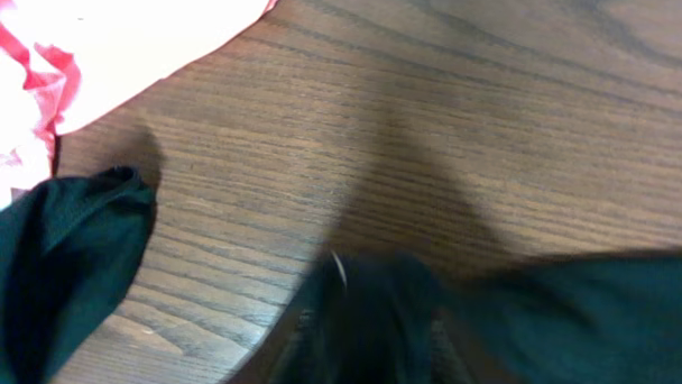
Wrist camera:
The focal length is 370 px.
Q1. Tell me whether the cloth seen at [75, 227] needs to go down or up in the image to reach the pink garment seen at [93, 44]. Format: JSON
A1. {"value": "up"}

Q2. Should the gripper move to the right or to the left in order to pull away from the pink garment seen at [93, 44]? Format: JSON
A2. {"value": "right"}

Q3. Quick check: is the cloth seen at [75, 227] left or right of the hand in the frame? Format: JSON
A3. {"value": "left"}

